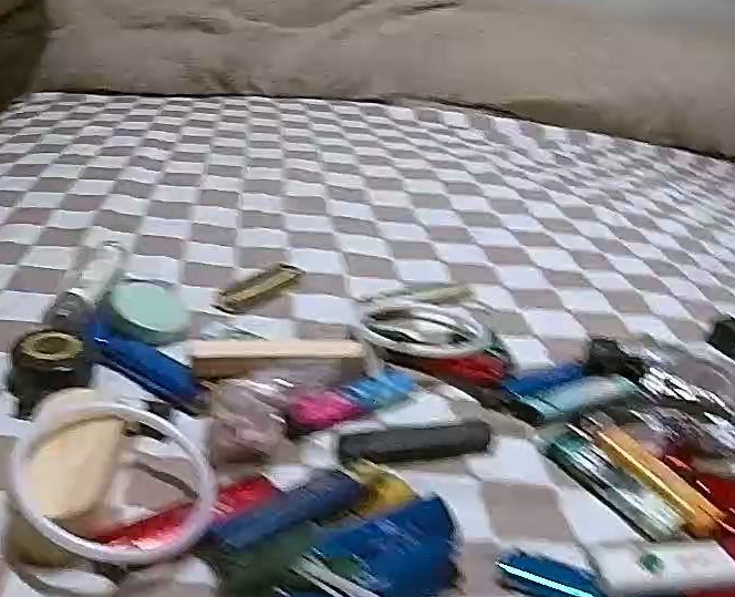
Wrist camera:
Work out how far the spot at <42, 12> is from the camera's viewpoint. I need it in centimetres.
I'd say 85.2 cm.
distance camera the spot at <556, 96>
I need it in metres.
Its depth is about 1.055 m.
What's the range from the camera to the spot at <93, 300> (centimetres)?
The spot at <93, 300> sits about 38.7 cm away.
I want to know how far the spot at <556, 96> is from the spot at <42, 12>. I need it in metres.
My estimate is 0.785 m.
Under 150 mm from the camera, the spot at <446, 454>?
Nope.
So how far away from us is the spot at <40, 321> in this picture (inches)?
I'd say 15.2 in.
